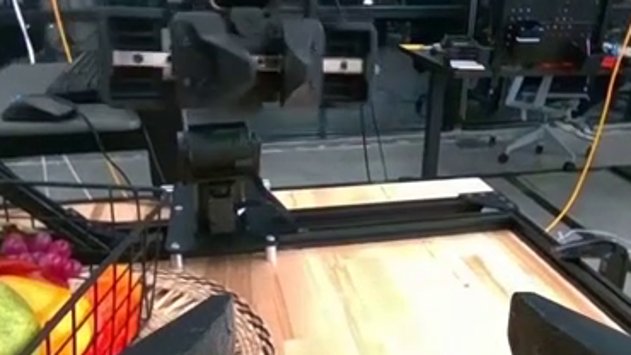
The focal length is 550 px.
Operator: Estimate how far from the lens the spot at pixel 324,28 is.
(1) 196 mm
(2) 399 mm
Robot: 2
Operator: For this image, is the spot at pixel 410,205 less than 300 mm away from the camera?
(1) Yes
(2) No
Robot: 2
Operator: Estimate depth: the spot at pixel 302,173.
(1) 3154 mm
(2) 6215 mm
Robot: 1
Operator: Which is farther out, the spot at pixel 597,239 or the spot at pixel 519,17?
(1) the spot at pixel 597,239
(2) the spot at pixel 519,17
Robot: 2
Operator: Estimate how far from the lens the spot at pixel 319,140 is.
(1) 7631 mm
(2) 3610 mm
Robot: 2
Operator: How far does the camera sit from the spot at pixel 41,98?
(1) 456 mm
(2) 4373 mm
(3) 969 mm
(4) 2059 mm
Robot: 3
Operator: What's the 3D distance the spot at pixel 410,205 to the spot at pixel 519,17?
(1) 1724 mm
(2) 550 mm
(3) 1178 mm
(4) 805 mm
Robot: 1
